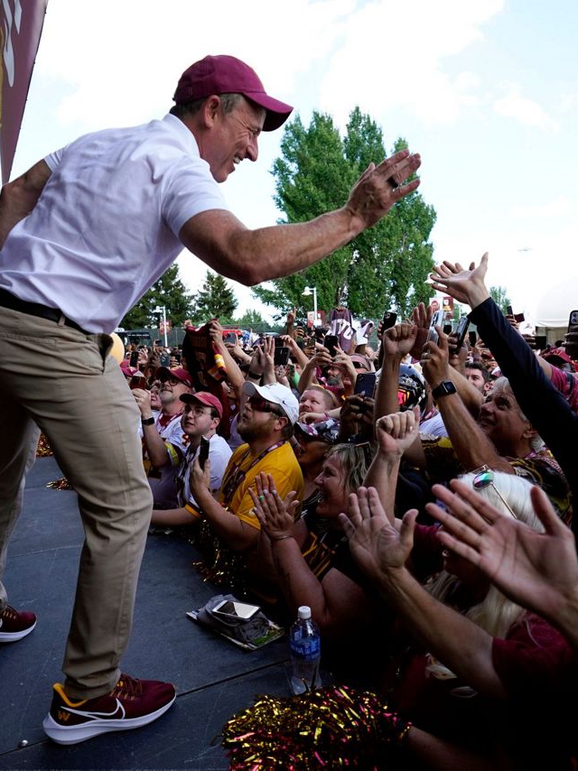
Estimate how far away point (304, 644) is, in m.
1.83
